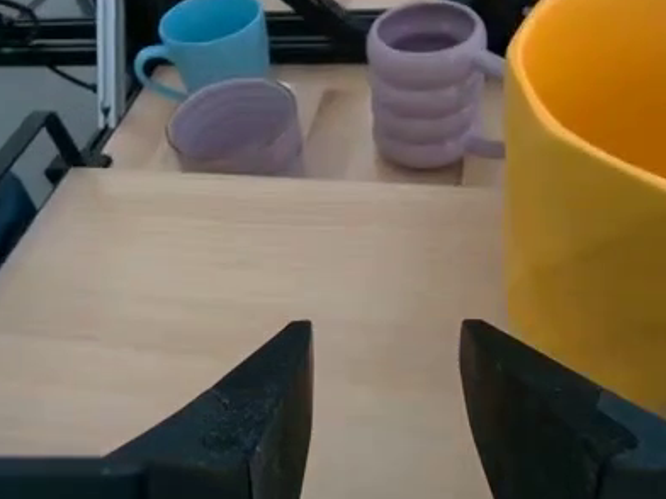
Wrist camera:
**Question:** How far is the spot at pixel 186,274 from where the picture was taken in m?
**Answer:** about 0.220 metres

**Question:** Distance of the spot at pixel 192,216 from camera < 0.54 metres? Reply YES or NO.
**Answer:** YES

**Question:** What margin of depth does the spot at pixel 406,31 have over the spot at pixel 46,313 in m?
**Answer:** about 0.182 metres

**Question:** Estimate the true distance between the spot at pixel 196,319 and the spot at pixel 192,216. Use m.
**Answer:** about 0.054 metres

